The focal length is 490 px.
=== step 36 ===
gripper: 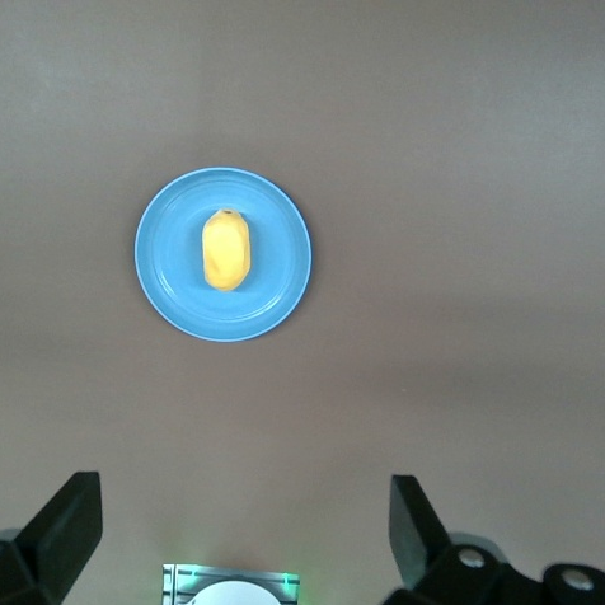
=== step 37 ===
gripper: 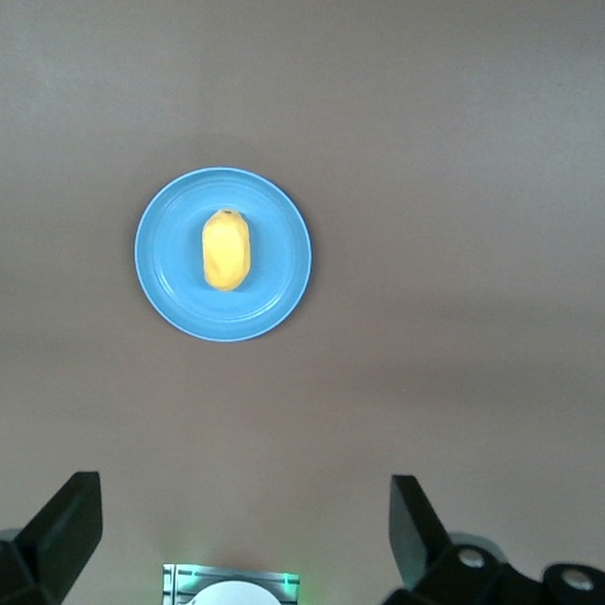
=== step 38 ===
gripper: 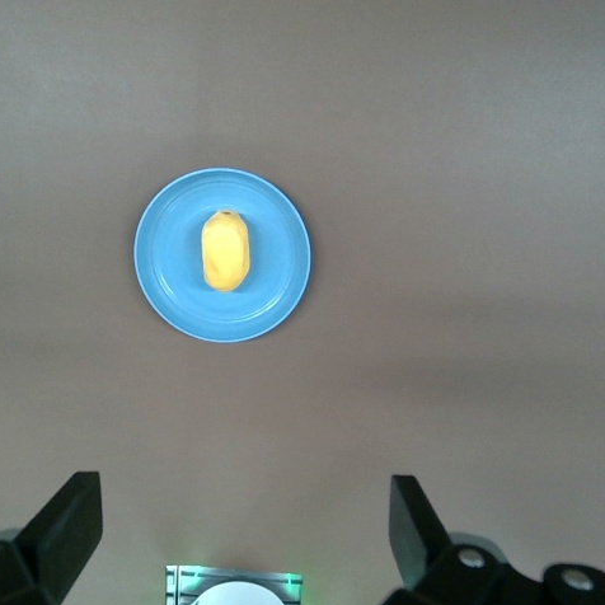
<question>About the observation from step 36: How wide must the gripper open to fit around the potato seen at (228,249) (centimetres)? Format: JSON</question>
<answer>{"result_cm": 5.0}</answer>
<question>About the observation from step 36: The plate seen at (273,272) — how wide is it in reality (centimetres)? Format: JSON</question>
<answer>{"result_cm": 19.9}</answer>
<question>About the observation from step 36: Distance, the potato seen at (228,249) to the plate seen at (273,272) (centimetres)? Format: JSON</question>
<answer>{"result_cm": 7.5}</answer>
